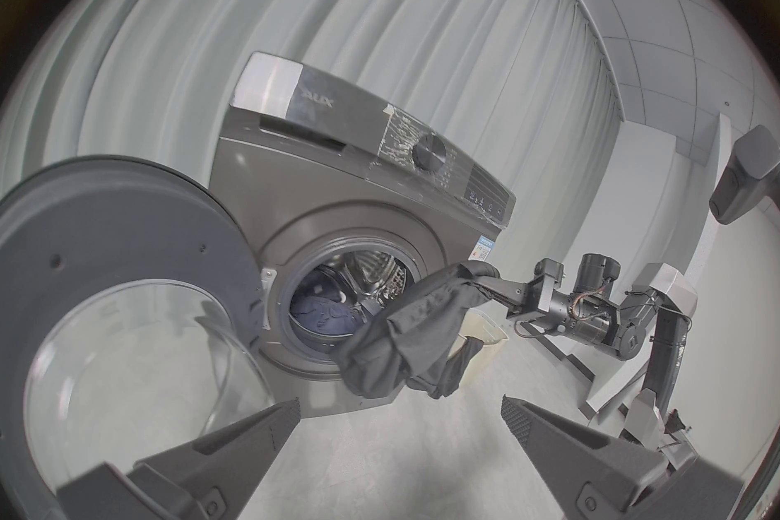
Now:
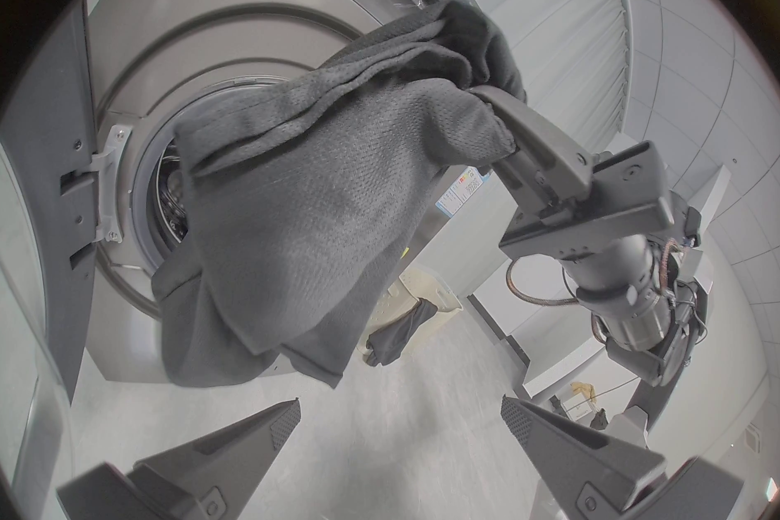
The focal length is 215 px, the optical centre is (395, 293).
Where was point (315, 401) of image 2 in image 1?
[391, 429]
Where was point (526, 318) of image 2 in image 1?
hidden
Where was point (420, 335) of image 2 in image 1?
[475, 368]
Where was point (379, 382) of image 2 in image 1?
[443, 411]
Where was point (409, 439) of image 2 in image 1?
[473, 458]
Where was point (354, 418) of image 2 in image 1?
[424, 442]
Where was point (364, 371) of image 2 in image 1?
[429, 404]
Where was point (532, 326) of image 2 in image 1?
hidden
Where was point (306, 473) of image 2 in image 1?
[387, 485]
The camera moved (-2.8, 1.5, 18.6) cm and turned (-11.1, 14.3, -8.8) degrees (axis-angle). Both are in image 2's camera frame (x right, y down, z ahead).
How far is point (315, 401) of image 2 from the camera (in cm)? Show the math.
In image 1: (391, 429)
Lens distortion: too large to triangulate
Depth by eye: about 58.3 cm
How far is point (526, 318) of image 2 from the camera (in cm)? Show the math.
In image 1: hidden, so can't triangulate
Depth by eye: about 220.8 cm
